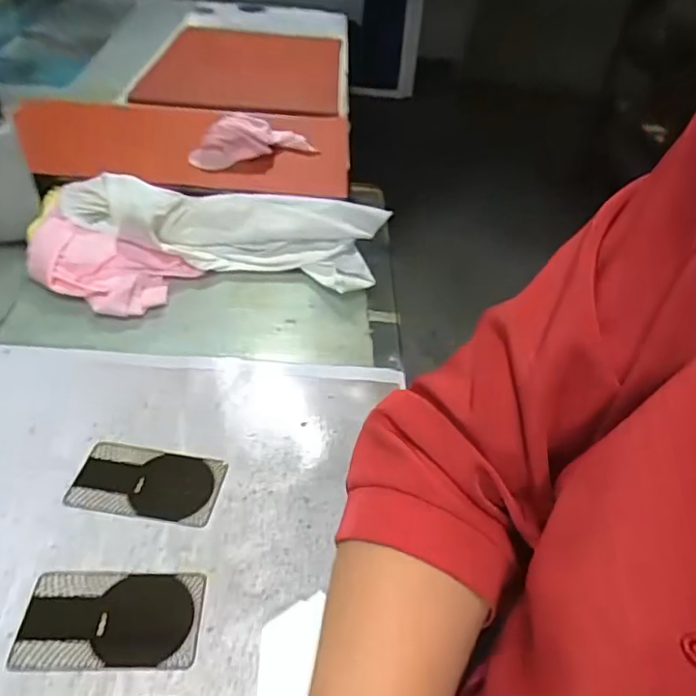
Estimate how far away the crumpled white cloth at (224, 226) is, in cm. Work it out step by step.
Opposite edges: (58, 200), (359, 251)
Actual size ≈ 29.2 cm
Size in the image = sqrt((359 - 58)^2 + (251 - 200)^2) = 305 px
Focal length ≈ 600 px
Depth = focal length * actual size / size in the image = 600 * 29.2 / 305 = 57.4 cm
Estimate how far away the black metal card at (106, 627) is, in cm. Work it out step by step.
Opposite edges: (21, 621), (200, 621)
Actual size ≈ 9.0 cm
Size in the image = 200 - 21 = 179 px
Depth = focal length * actual size / size in the image = 600 * 9.0 / 179 = 30.2 cm
